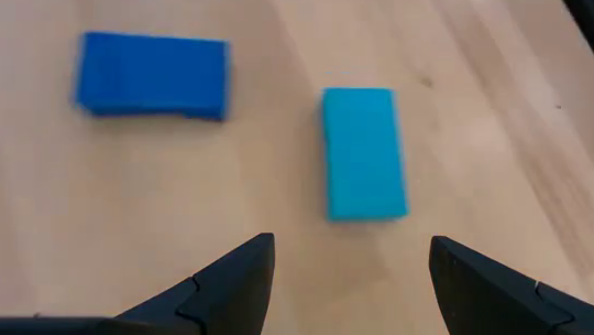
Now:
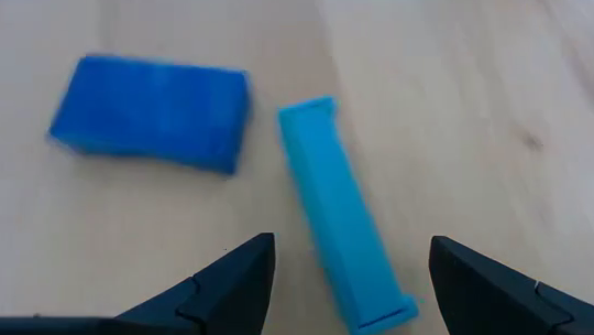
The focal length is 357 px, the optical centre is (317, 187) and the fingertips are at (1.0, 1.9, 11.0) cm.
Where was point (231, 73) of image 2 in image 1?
[214, 44]
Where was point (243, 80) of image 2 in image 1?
[224, 49]
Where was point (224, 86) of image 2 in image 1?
[211, 55]
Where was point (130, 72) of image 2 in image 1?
[132, 47]
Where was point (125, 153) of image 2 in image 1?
[137, 114]
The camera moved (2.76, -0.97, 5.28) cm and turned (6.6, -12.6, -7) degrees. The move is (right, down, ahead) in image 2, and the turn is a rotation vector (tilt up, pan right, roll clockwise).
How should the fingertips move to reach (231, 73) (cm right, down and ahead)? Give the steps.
Same point in image 1: (214, 44)
Lens distortion: small
With the camera's turn undone = (214, 44) rotated by (-6.6, 12.6, 7) degrees = (312, 88)
Parallax in x = 312 - 231 = 81 px
Pixels from centre = 312 - 317 = -5 px
Depth = (focal length * move right - pixels from centre * move ahead) / parallax = (357 * 2.76 - (-5) * 5.28) / 81 = (985.32 - (-26.4)) / 81 = 1011.72 / 81 = 12.5 cm
Right of the camera = (x - centre x) * depth / focal length = (231 - 317) * 12.5 / 357 = -3.0 cm
Down from the camera = (y - centre y) * depth / focal length = (73 - 187) * 12.5 / 357 = -4.0 cm
Offset = (right, down, depth) - fingertips = (-3.0, -4.0, 12.5) - (1.0, 1.9, 11.0) = (-4.0, -5.9, 1.5) cm
Between the fingers? no
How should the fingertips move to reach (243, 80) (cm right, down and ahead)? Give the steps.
Same point in image 1: (224, 49)
Lens distortion: small
With the camera's turn undone = (224, 49) rotated by (-6.6, 12.6, 7) degrees = (320, 93)
Parallax in x = 320 - 243 = 77 px
Pixels from centre = 320 - 317 = 3 px
Depth = (focal length * move right - pixels from centre * move ahead) / parallax = (357 * 2.76 - 3 * 5.28) / 77 = (985.32 - 15.84) / 77 = 969.48 / 77 = 12.6 cm
Right of the camera = (x - centre x) * depth / focal length = (243 - 317) * 12.6 / 357 = -2.6 cm
Down from the camera = (y - centre y) * depth / focal length = (80 - 187) * 12.6 / 357 = -3.8 cm
Offset = (right, down, depth) - fingertips = (-2.6, -3.8, 12.6) - (1.0, 1.9, 11.0) = (-3.6, -5.7, 1.6) cm
Between the fingers? no
